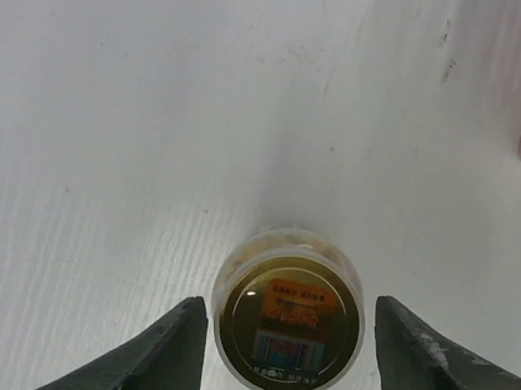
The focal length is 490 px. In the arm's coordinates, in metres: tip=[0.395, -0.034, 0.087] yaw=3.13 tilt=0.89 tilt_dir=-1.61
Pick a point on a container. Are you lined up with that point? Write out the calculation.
Container: at (286, 304)
Going straight down, the gripper lands at: (288, 306)
Gap right in the picture ≈ -0.001 m
Gap up in the picture ≈ 0.004 m
Picture right, in the arm's axes = (cos(yaw), sin(yaw)) = (cos(3.13), sin(3.13)) = (-1.000, 0.012)
Picture up, in the arm's axes = (-sin(yaw), cos(yaw)) = (-0.012, -1.000)
Move = gap right × picture right + gap up × picture up = -0.001 × (-1.000, 0.012) + 0.004 × (-0.012, -1.000) = (0.001, -0.004) m
Goal = tip + move = (0.395, -0.034) + (0.001, -0.004) = (0.396, -0.038) m
Length of the move = √(0.001² + (-0.004)²) = 0.004 m
Lined up (within 0.02 m)? 0.004 < 0.02, so yes
